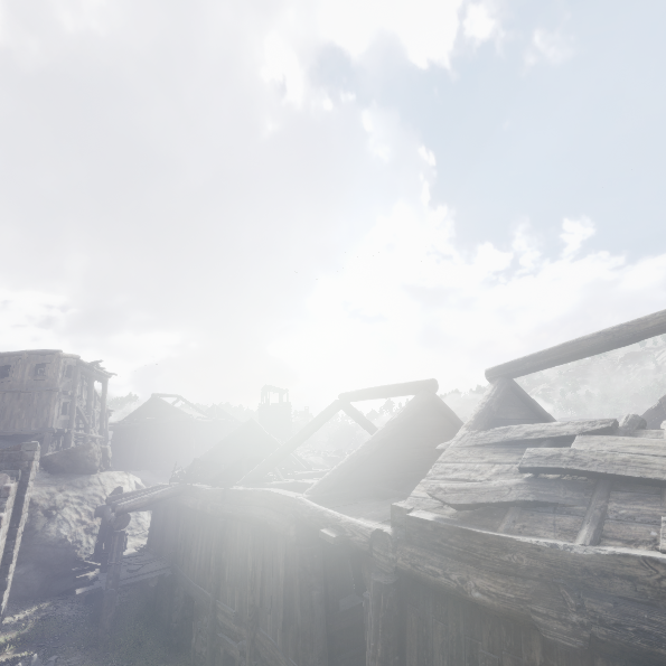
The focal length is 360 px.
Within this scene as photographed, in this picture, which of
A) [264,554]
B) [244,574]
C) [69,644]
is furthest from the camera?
[69,644]

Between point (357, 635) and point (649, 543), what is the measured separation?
626 cm

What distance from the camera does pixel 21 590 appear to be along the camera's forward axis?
15.7m

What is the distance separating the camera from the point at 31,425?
24557 mm

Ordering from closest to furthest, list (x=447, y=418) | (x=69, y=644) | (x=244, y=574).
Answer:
(x=244, y=574) → (x=447, y=418) → (x=69, y=644)

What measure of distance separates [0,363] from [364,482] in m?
30.1

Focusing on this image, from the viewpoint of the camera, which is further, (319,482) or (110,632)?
(110,632)

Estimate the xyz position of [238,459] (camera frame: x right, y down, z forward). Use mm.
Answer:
(-3409, 4645, 12907)

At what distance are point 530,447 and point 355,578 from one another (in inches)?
199

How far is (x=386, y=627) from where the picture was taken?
16.4 feet

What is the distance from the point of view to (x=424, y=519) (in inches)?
199

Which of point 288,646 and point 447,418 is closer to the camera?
point 288,646

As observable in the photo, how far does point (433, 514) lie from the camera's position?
5.24 m

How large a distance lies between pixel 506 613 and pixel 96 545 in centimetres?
2101

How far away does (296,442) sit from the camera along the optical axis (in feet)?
42.7

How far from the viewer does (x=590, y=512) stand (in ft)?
13.0

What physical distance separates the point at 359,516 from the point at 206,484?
352 inches

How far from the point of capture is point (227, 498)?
1086 cm

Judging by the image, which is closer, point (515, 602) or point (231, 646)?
point (515, 602)

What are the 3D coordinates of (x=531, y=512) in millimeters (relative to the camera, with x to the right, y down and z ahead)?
(2457, 2240, 4419)

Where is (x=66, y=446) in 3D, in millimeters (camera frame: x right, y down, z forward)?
(-19638, 8450, 26189)

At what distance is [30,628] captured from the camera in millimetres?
13131

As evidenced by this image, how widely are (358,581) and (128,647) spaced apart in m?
9.53
